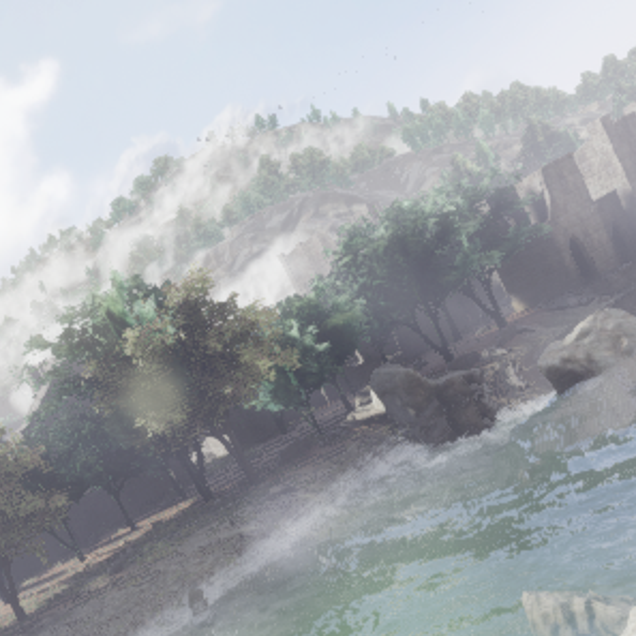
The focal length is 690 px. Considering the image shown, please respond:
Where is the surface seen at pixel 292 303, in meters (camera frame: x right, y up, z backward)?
(-1.82, 0.63, -44.36)

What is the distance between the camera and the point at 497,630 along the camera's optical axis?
1536cm

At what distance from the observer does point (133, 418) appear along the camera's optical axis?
33810 mm

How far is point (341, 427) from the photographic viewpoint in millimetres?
41372

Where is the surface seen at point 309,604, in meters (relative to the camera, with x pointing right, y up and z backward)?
(-0.22, -8.92, -20.21)

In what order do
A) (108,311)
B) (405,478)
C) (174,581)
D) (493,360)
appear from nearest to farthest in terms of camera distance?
(174,581), (405,478), (108,311), (493,360)

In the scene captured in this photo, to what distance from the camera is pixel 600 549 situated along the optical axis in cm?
1801

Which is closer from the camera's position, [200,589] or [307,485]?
[200,589]

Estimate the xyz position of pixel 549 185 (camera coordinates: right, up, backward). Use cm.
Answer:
(1747, 951, -6031)

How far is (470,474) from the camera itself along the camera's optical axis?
2840 centimetres

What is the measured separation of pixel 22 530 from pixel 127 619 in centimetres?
518

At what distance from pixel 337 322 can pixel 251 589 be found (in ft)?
78.5

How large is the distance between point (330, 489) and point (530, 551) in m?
13.0

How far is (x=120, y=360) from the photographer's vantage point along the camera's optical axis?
34512mm

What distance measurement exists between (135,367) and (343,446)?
12013 mm

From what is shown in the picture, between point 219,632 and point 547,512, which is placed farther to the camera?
point 547,512

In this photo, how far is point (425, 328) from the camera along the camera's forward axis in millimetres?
68780

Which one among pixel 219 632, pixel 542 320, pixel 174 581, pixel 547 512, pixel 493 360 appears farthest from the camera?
pixel 542 320

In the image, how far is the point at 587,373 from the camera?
3199 centimetres

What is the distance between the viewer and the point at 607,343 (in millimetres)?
33825

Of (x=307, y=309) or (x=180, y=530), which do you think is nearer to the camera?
(x=180, y=530)

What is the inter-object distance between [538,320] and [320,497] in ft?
102

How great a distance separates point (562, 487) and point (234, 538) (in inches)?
492
